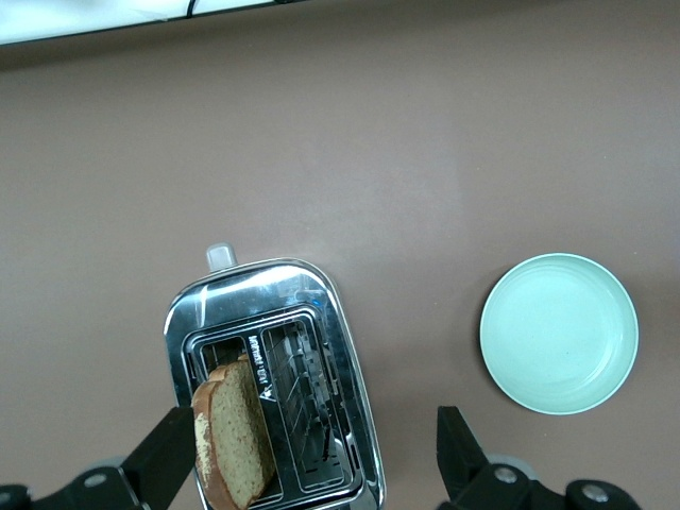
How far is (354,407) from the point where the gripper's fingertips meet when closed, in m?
0.187

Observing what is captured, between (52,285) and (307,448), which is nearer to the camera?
(307,448)

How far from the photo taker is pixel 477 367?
523mm

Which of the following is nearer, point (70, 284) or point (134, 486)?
point (134, 486)

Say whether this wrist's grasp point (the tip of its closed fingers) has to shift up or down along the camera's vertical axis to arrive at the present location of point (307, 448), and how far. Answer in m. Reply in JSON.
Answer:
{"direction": "down", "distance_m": 0.110}

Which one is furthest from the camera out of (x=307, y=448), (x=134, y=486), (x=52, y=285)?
(x=52, y=285)

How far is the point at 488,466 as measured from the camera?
0.361ft

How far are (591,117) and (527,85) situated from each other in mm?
94

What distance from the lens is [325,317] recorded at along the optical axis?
34.0 cm

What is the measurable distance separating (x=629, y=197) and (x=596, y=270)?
113mm

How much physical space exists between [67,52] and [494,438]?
74.3 cm

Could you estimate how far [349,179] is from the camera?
1.738ft

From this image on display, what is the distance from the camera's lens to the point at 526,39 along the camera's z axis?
0.539 m

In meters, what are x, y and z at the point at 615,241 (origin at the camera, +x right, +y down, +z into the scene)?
(0.354, -0.023, 0.531)

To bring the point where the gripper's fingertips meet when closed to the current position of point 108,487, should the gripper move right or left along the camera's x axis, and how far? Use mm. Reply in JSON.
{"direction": "left", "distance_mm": 48}

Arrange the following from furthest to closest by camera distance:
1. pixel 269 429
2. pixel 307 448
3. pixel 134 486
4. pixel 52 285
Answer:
pixel 52 285, pixel 307 448, pixel 269 429, pixel 134 486

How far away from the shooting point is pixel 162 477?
0.123m

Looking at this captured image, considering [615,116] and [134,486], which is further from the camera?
[615,116]

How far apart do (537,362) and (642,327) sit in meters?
0.147

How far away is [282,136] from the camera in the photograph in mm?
531

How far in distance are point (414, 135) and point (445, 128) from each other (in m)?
0.042

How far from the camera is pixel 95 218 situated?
0.524m

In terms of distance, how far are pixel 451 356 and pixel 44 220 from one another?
1.802 feet

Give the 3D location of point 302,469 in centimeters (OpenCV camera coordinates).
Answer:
(-3.5, 17.7, 34.5)

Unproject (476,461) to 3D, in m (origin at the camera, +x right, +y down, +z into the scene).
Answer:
(0.037, 0.056, 0.114)

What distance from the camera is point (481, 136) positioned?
533mm

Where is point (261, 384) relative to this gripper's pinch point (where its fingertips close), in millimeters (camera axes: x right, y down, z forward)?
(-56, 40, 173)
